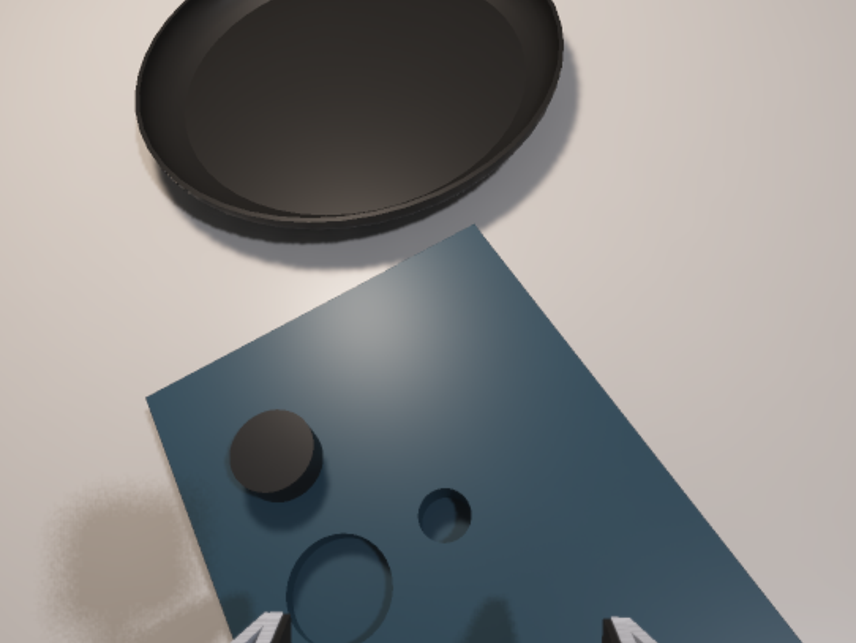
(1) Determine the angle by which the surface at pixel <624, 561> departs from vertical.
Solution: 90 degrees.
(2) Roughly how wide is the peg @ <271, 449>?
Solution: 3.2 cm.
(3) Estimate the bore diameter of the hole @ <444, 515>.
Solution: 2.0 cm.
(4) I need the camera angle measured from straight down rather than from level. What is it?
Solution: 30 degrees.
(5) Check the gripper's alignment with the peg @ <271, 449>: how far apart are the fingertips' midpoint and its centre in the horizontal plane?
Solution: 9.6 cm.
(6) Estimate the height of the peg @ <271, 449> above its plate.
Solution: 1.5 cm.
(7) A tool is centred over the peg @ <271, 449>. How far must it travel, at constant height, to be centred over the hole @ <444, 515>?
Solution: 6.8 cm.
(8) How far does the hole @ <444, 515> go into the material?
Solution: 1.4 cm.
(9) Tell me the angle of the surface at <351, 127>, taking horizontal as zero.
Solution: 0 degrees.
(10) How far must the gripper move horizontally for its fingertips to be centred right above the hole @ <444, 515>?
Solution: 4.4 cm.
